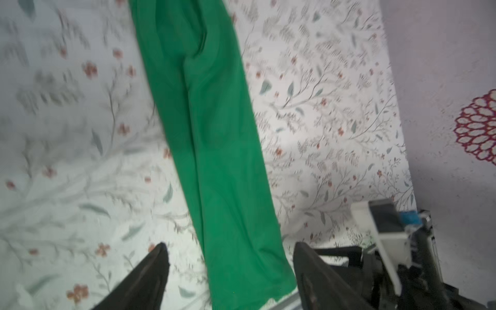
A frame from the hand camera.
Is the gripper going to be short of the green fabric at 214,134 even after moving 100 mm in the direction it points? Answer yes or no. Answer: Yes.
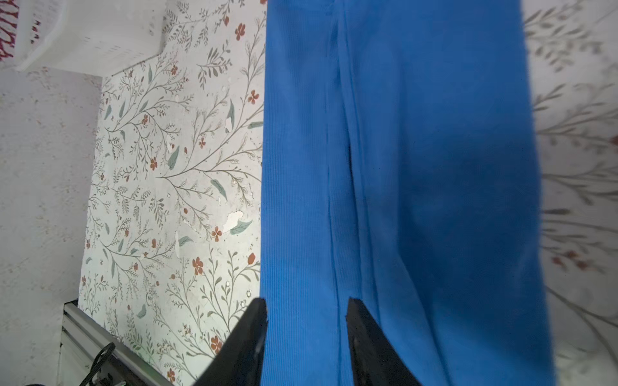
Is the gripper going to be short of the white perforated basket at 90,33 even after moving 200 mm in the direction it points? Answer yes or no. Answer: Yes.
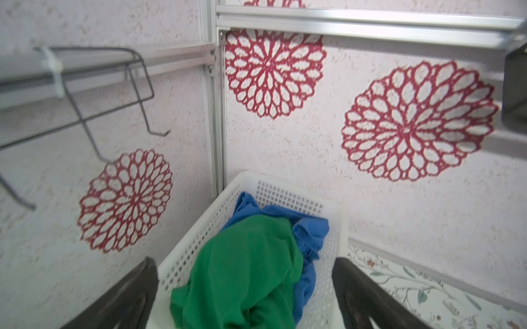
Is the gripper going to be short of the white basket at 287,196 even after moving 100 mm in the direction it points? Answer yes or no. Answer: Yes.
